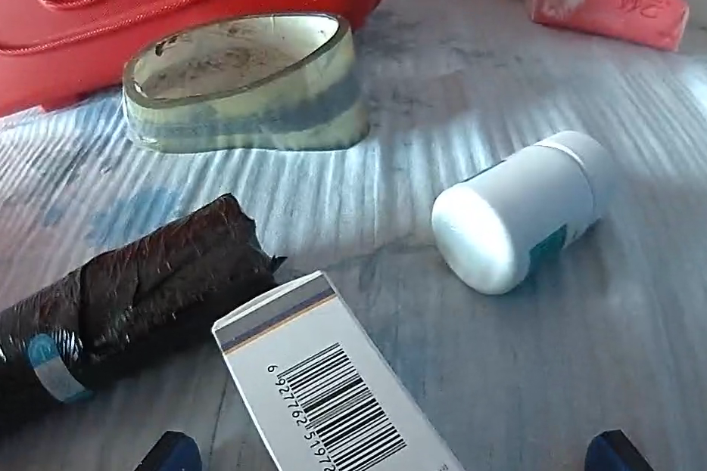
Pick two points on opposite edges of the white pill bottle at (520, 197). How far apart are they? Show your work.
Actual size ≈ 3.1 cm
Edge pixels: (501, 161), (552, 254)
Apparent size = √((552 − 501)² + (254 − 161)²) = 106 px
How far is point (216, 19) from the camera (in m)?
0.180
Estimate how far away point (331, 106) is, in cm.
16.6
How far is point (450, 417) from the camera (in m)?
0.115
